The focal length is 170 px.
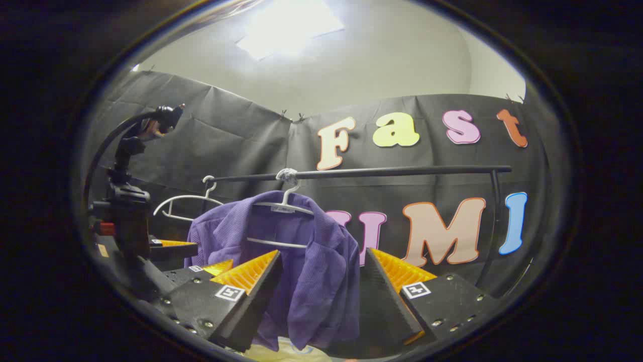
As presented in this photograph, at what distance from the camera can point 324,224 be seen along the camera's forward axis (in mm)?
351

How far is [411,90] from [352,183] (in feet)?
2.717

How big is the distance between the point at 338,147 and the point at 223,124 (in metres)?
0.688

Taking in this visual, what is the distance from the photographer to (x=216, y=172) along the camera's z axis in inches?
25.65

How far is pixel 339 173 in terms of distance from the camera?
1.071 feet

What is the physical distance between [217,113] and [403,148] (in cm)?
103.2

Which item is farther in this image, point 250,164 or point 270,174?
point 250,164

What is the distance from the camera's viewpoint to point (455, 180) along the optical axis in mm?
483

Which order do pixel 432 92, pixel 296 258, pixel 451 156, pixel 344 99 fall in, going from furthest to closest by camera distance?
pixel 344 99, pixel 432 92, pixel 451 156, pixel 296 258

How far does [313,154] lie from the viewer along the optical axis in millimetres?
947

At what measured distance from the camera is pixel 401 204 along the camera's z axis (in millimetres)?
577

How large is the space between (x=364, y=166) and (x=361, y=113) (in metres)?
0.414

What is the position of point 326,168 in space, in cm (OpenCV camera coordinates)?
(1.8, -10.0, 85.4)

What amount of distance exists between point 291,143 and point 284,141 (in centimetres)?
6.1

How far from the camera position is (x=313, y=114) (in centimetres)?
112.6

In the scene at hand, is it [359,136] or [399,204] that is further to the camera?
[359,136]

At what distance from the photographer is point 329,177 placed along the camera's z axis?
1.117 feet

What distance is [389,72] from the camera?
2.404 feet

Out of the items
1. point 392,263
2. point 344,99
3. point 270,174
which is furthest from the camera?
point 344,99

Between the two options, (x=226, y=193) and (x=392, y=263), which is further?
(x=226, y=193)

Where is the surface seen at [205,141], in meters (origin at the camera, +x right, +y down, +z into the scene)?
(-0.600, -0.253, 0.632)

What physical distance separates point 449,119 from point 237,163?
1.145 m

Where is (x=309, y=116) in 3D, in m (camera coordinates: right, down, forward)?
(-0.104, -0.608, 1.146)
